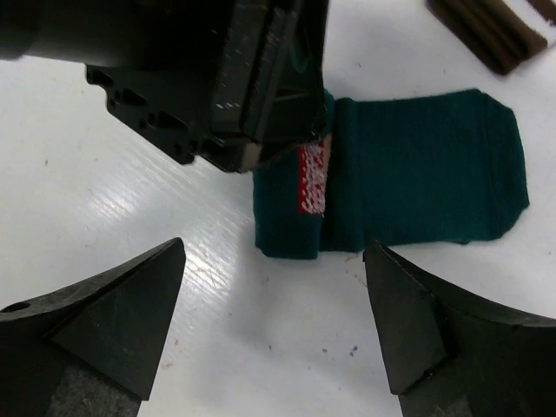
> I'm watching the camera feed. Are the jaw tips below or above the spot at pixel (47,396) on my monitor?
Above.
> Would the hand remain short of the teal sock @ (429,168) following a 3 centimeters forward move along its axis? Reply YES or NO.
YES.
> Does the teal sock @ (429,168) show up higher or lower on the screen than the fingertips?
Higher.
